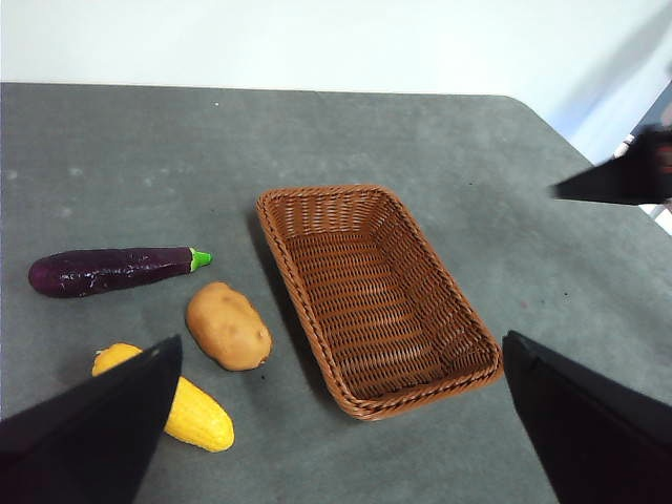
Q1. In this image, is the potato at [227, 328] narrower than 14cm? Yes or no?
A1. Yes

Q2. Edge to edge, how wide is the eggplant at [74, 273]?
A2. 4.0cm

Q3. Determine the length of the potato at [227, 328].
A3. 9.0cm

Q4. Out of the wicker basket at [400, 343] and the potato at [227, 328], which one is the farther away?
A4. The wicker basket

